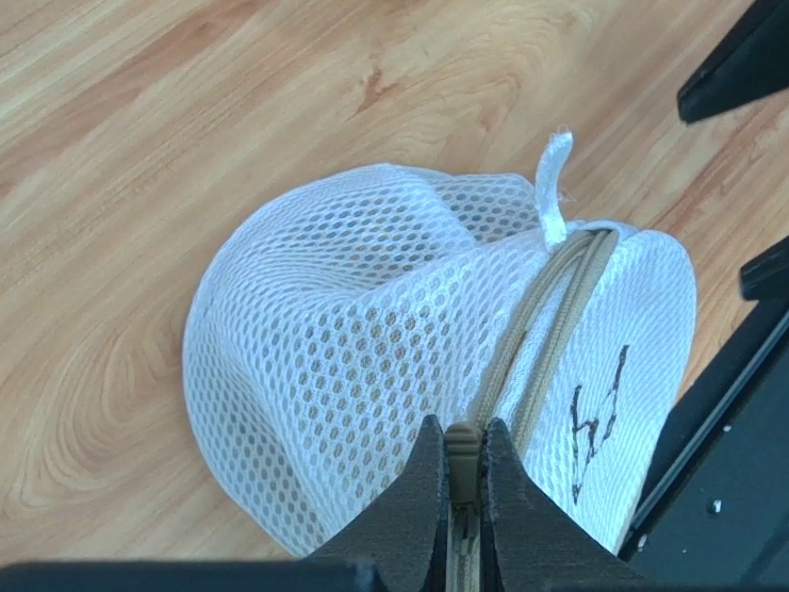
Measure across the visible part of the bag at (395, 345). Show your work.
Actual size ≈ 16.7 cm
Edge pixels: (183, 349), (690, 340)
Apparent size = √((690 − 183)² + (349 − 340)²) = 507 px
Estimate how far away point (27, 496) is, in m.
0.245
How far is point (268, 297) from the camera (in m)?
0.199
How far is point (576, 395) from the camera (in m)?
0.186
